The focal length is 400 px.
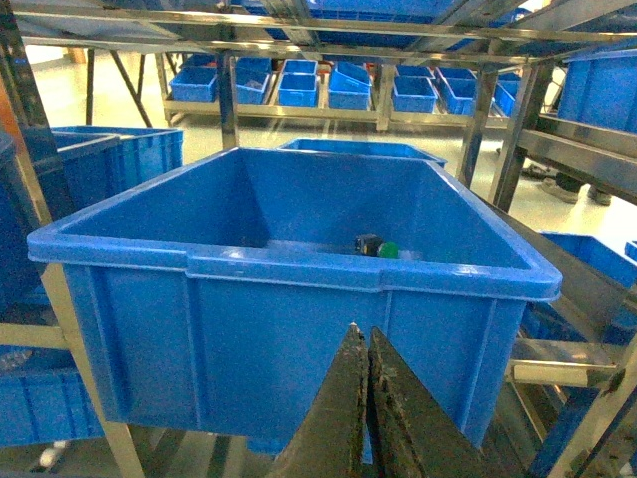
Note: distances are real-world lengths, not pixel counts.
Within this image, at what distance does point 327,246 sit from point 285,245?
77 mm

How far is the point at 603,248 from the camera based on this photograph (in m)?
1.226

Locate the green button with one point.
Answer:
[382,250]

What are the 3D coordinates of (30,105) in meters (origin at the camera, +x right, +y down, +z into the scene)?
(-0.266, -0.123, 0.377)

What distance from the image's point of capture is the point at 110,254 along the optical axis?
0.261m

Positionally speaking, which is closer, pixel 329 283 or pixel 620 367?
pixel 329 283

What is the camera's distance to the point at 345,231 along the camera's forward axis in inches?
28.72

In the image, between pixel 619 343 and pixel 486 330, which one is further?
pixel 619 343

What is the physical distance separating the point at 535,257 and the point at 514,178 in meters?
0.826

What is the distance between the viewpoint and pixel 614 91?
86.9cm

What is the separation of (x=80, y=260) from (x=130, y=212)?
0.120m

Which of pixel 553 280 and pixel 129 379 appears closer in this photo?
pixel 553 280

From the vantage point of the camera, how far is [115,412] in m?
0.326

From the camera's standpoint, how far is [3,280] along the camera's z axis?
48.8 centimetres

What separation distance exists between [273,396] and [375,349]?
24.6 centimetres

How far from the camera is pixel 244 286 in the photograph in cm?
26.7

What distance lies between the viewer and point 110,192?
747 millimetres

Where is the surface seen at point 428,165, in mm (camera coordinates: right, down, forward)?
(180, -120, 654)
